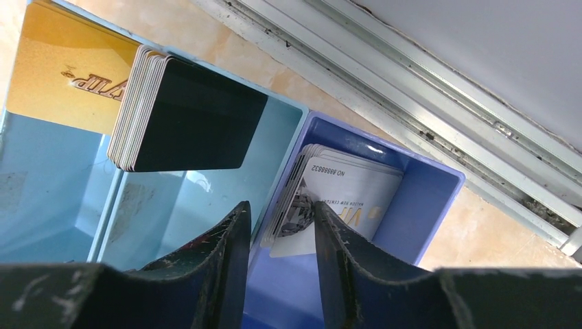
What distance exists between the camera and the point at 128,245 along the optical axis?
0.183m

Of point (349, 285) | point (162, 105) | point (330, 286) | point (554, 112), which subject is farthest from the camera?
point (554, 112)

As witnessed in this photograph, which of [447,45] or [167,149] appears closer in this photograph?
[167,149]

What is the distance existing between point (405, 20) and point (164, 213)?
0.758 ft

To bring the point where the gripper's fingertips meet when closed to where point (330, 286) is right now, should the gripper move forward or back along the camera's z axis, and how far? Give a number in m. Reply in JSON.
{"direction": "back", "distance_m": 0.058}

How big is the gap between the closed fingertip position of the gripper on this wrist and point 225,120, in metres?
0.061

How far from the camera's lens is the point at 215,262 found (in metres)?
0.077

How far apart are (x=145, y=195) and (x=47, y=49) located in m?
0.089

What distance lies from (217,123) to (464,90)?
0.632 ft

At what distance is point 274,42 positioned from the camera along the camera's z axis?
0.223 meters

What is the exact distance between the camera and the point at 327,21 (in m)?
0.233

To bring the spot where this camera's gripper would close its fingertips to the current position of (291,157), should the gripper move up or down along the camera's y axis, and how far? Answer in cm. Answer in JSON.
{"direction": "up", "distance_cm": 2.5}

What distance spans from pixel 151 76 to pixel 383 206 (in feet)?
0.471

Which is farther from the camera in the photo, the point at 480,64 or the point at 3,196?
the point at 480,64

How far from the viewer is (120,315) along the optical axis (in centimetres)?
3.7

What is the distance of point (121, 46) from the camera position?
0.158 meters

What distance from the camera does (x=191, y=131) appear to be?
15.3 cm

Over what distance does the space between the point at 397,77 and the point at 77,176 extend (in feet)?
0.836

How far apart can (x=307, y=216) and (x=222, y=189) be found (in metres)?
0.089

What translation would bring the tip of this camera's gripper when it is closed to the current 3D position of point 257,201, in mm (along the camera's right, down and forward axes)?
(-21, 5, 67)

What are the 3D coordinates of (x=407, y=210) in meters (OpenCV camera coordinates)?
(0.066, 0.025, 0.169)

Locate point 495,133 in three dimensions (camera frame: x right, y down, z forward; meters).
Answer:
(0.161, -0.026, 0.232)

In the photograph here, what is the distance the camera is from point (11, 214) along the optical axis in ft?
0.600

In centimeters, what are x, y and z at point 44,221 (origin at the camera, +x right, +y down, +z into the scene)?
(-17.4, 3.9, 20.7)

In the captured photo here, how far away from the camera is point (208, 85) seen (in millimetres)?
147

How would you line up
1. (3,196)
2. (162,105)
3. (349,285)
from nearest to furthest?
(349,285) < (162,105) < (3,196)

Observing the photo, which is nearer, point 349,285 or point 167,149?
point 349,285
